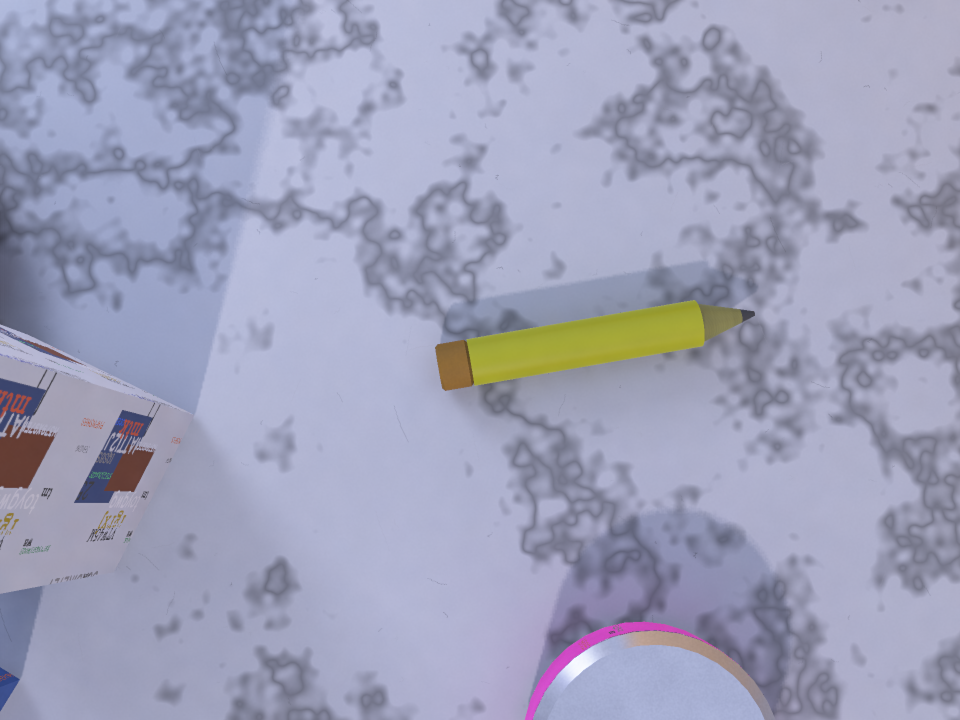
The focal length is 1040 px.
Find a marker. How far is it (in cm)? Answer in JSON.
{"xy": [582, 343], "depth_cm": 37.6}
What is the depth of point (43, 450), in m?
0.276
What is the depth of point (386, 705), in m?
0.375
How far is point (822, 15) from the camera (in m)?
0.411
